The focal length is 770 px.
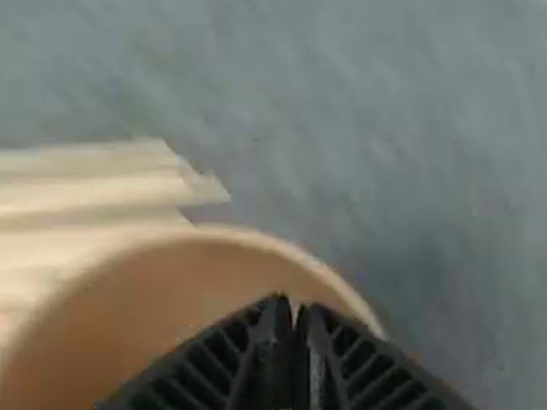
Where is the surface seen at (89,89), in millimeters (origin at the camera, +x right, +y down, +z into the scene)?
(-92, -58, 397)

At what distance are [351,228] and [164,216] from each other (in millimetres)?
96

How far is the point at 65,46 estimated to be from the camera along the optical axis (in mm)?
404

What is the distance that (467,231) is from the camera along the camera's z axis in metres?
0.419

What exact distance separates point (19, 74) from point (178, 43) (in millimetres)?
82

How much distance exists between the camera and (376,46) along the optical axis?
1.478 feet

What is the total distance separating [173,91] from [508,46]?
0.701ft

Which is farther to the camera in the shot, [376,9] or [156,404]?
[376,9]

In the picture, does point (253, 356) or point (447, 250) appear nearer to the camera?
point (253, 356)

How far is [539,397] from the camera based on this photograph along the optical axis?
39.2 cm

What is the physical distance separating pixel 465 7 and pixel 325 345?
0.404 m

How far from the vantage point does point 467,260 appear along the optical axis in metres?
0.412

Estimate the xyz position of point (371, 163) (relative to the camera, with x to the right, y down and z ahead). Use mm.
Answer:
(54, -23, 420)

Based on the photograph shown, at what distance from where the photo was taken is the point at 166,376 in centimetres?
11.0

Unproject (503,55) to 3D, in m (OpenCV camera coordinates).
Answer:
(0.143, -0.093, 0.471)

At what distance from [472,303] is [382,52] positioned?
155 mm

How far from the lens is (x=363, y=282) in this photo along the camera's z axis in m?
0.393

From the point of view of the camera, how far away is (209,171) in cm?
39.5

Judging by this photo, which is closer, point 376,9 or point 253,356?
point 253,356

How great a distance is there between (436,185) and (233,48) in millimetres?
135

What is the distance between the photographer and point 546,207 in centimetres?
43.7
